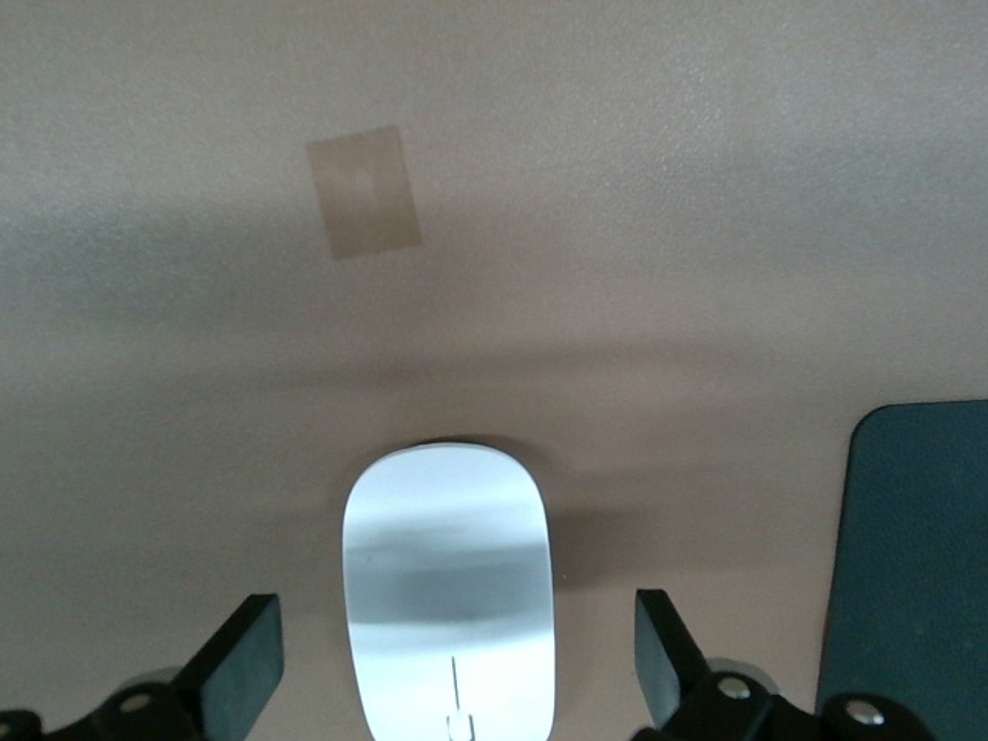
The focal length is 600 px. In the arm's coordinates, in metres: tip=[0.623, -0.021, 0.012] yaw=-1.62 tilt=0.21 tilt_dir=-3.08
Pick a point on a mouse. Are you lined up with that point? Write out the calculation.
Mouse: pixel (451, 595)
Spot straight below the gripper: (461, 590)
Offset right in the picture ≈ -0.003 m
Offset up in the picture ≈ -0.001 m
Picture right, in the arm's axes = (cos(yaw), sin(yaw)) = (cos(-1.62), sin(-1.62)) = (-0.049, -0.999)
Picture up, in the arm's axes = (-sin(yaw), cos(yaw)) = (0.999, -0.049)
Move = offset right × picture right + offset up × picture up = -0.003 × (-0.049, -0.999) + (-0.001) × (0.999, -0.049) = (-0.001, 0.003) m
Goal = tip + move = (0.623, -0.021) + (-0.001, 0.003) = (0.622, -0.018) m
Length of the move = √((-0.001)² + 0.003²) = 0.003 m
Lined up (within 0.02 m)? 0.003 < 0.02, so yes
